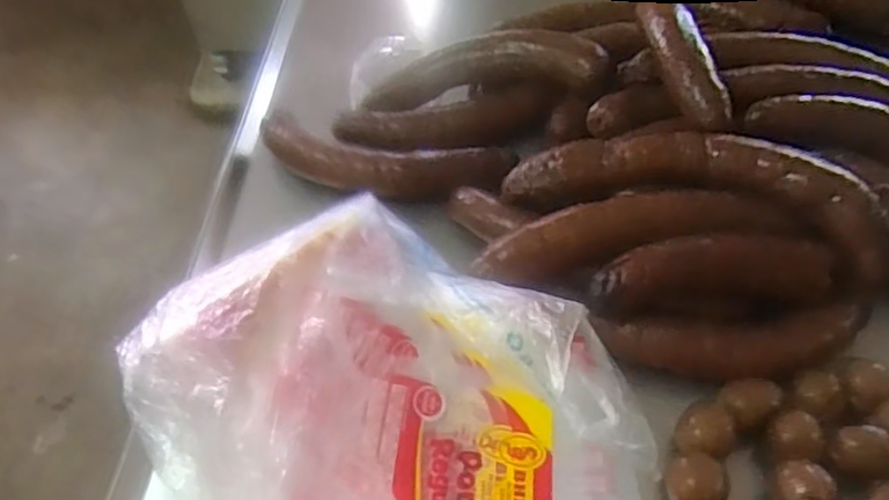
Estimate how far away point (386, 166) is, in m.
0.595
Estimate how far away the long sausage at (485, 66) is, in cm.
64.6
